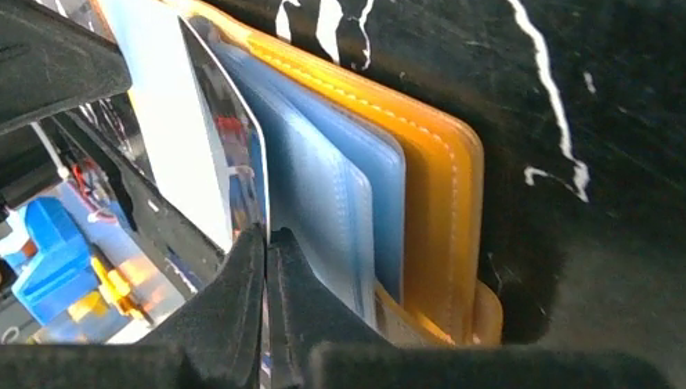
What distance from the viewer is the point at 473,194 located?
103 mm

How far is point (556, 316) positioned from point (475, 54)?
0.172 feet

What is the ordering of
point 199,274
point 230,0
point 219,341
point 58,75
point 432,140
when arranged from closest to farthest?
point 219,341 → point 432,140 → point 230,0 → point 58,75 → point 199,274

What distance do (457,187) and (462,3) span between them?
0.030 metres

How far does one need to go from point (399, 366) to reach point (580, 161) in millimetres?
64

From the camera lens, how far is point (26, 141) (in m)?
0.411

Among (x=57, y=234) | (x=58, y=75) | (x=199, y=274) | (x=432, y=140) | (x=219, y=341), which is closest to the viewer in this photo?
(x=219, y=341)

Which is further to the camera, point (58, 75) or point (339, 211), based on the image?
point (58, 75)

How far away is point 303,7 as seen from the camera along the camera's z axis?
0.114 meters

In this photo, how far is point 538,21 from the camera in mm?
79

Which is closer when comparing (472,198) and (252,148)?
(472,198)

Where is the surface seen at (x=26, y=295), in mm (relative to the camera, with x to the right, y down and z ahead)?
(-435, 140, 787)

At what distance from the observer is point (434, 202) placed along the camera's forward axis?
4.24 inches

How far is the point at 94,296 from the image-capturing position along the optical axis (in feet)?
2.690

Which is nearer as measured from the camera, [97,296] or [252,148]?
[252,148]

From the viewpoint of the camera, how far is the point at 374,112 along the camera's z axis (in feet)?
0.359

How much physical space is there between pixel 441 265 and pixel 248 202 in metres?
0.059

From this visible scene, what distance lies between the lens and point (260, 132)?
13.0 centimetres

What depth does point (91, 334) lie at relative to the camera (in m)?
0.805

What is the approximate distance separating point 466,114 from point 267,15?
0.167ft

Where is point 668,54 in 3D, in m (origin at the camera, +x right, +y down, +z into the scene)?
(0.036, -0.016, 0.070)

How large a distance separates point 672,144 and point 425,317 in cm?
6.4

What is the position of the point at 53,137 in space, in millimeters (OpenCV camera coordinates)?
(-212, -41, 415)
